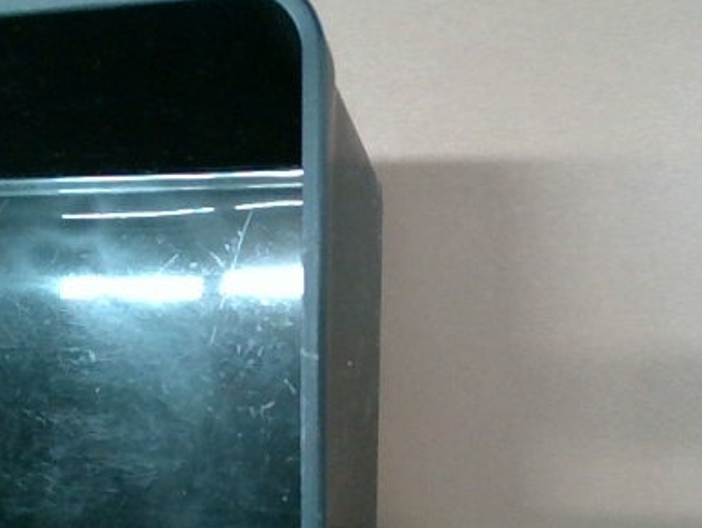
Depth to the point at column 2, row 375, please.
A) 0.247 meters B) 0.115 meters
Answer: A
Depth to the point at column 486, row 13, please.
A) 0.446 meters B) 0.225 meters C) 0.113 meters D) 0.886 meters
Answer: B
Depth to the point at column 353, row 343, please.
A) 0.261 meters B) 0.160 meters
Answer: B
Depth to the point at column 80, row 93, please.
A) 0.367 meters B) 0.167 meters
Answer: B
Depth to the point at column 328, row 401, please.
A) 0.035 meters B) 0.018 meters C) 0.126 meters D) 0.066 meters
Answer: C
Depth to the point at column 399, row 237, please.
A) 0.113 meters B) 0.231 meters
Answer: B
